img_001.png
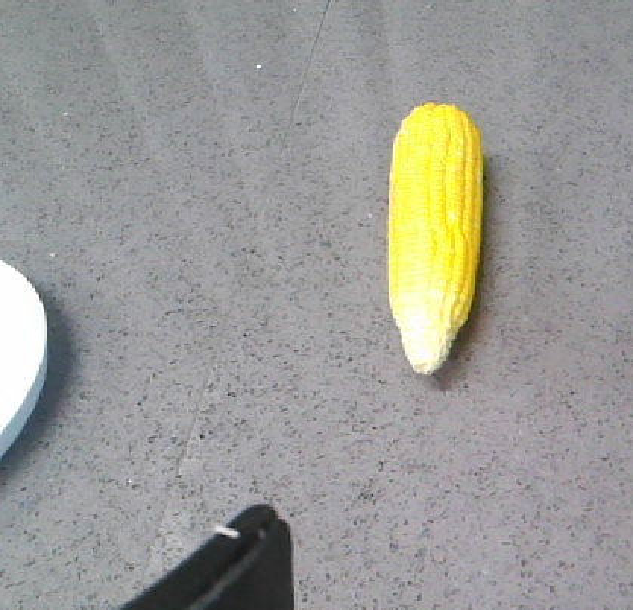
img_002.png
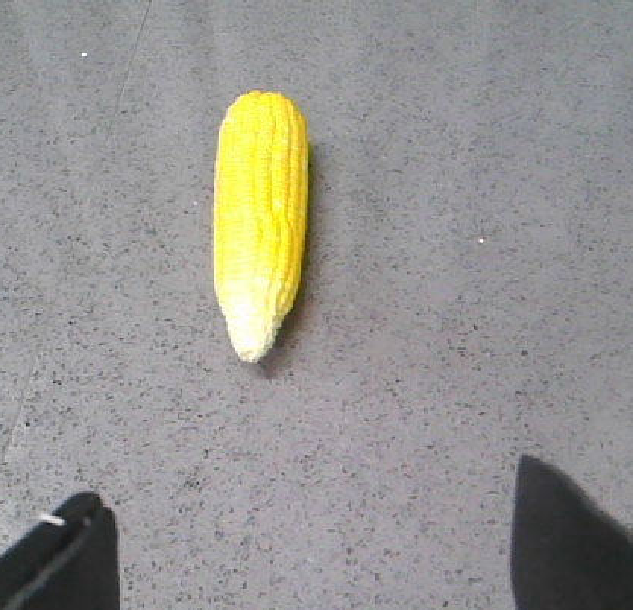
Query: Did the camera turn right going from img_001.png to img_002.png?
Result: Yes.
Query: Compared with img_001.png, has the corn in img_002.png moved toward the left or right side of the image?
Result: Left.
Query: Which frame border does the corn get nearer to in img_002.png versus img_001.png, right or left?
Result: Left.
